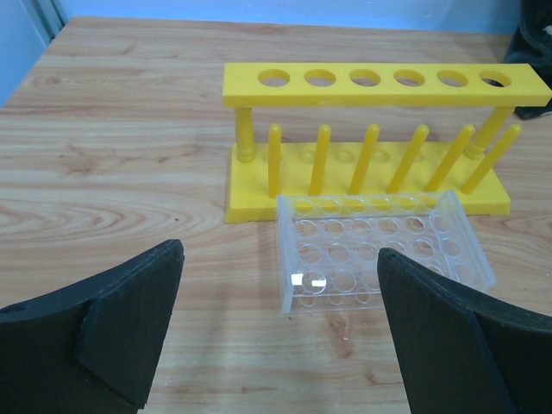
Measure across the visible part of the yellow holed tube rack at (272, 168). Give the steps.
Physical size ≈ 19.8 cm
Opposite edges: (236, 142), (511, 142)
Size in the image = 511 - 236 = 275 px
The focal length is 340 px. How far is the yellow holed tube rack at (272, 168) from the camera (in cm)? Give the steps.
Distance = focal length * physical size / size in the image = 340 * 19.8 / 275 = 24.5 cm
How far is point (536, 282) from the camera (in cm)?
24.6
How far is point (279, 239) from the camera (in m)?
0.23
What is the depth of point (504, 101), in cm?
23.2
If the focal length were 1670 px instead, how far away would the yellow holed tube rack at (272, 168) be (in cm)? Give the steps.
Distance = focal length * physical size / size in the image = 1670 * 19.8 / 275 = 120.2 cm
